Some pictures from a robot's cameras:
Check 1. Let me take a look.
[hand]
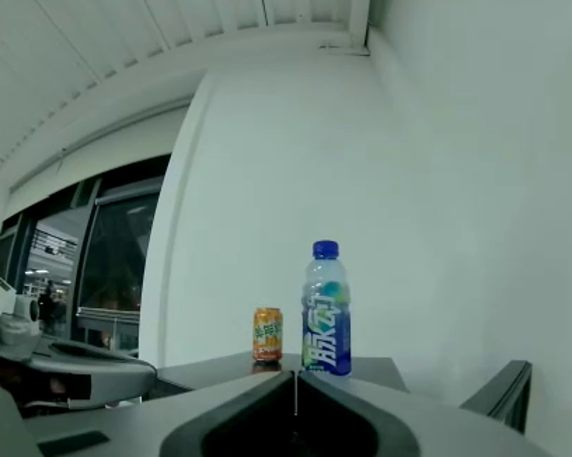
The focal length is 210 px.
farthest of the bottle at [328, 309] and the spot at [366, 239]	the spot at [366, 239]
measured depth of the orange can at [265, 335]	39 cm
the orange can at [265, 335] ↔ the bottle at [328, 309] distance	20 cm
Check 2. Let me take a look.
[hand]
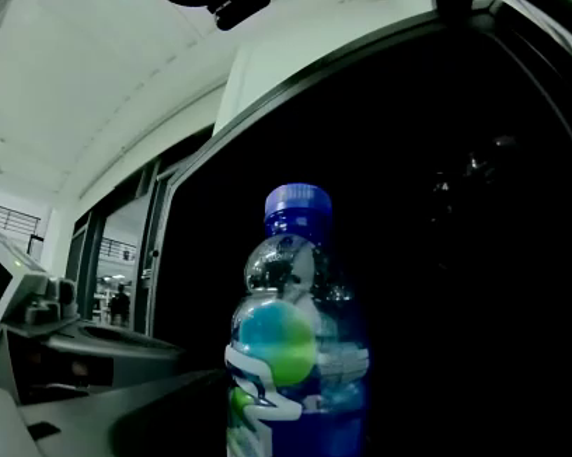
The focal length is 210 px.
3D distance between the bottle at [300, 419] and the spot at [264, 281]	5 cm
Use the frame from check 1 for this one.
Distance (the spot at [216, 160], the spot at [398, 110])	84 cm
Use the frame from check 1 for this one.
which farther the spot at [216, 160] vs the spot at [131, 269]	the spot at [131, 269]
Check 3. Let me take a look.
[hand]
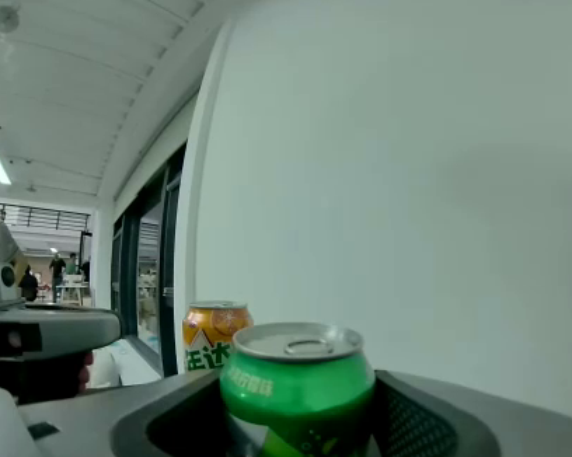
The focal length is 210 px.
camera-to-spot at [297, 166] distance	41 cm
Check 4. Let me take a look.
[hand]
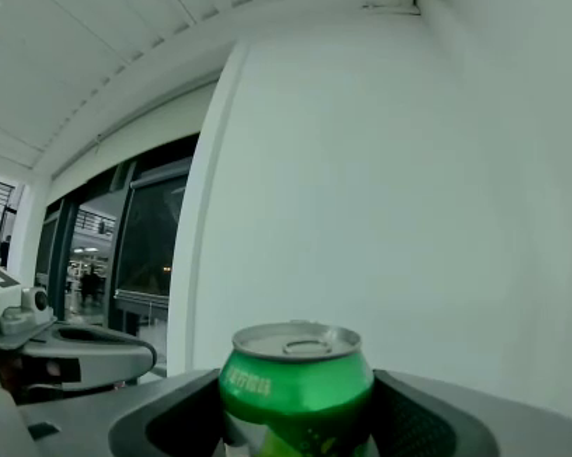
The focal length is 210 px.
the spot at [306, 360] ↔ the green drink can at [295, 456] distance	4 cm
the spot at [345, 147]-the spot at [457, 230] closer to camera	the spot at [457, 230]
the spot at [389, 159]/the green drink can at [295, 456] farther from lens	the spot at [389, 159]
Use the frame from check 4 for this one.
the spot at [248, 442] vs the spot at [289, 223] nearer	the spot at [248, 442]
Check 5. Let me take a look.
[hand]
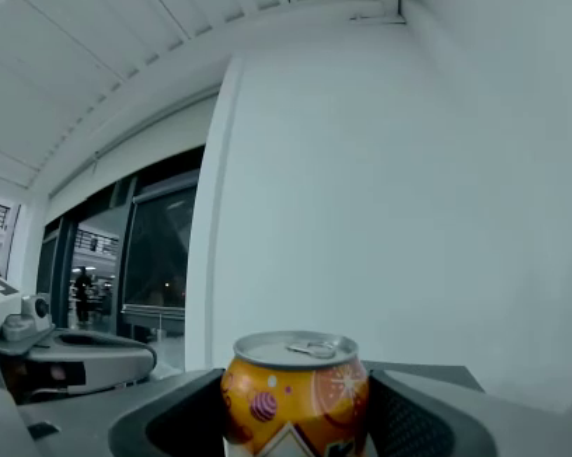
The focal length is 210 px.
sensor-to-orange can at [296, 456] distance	5 cm
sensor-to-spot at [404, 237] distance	55 cm
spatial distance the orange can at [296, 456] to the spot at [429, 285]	59 cm
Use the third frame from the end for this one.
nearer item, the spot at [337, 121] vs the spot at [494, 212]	the spot at [494, 212]
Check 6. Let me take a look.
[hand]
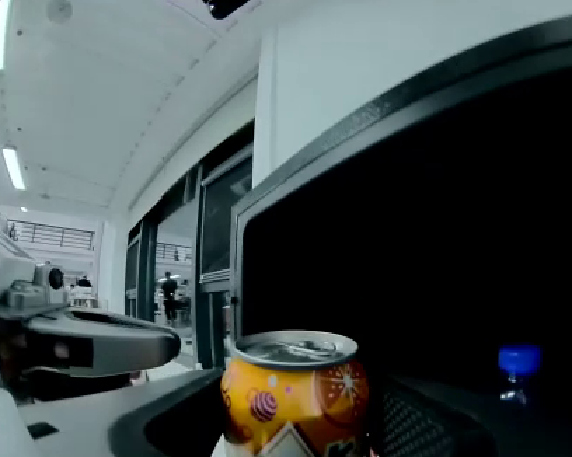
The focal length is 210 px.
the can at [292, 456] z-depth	5 cm
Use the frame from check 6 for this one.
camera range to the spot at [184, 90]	178 cm
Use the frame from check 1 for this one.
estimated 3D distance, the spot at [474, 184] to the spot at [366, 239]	36 cm
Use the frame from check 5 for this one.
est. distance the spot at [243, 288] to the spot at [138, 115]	184 cm
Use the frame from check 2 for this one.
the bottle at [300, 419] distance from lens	5 cm
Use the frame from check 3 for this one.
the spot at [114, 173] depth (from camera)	272 cm
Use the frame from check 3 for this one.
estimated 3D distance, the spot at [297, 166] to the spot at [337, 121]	11 cm
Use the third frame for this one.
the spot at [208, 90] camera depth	77 cm
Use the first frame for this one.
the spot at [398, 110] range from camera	87 cm
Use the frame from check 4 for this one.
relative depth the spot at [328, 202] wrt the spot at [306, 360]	54 cm
